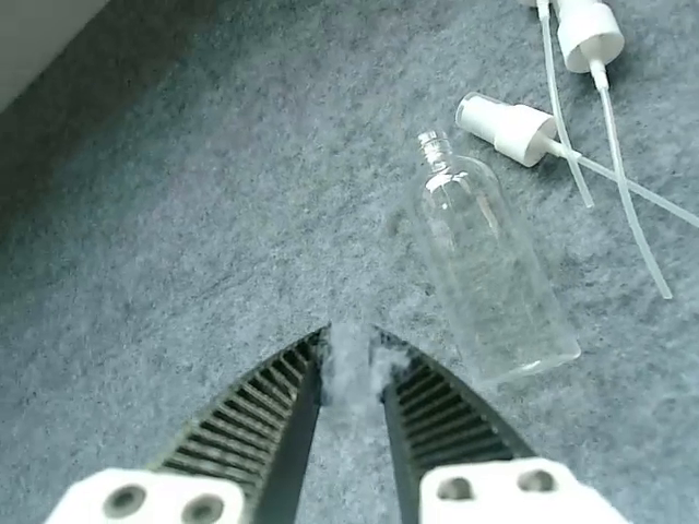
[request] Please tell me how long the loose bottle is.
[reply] 4.6 inches
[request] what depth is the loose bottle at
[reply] 8.4 inches
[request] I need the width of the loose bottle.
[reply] 1.8 inches
